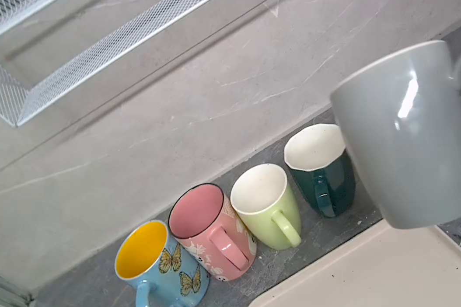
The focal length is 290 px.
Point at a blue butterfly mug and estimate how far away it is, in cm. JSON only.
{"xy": [166, 277], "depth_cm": 38.2}
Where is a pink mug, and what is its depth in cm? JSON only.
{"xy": [221, 228], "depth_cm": 36.7}
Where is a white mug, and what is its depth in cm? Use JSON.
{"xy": [396, 106], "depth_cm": 17.5}
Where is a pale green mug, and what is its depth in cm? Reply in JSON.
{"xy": [274, 211], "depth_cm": 36.7}
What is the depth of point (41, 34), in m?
0.453
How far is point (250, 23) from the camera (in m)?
0.531
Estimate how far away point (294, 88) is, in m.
0.618
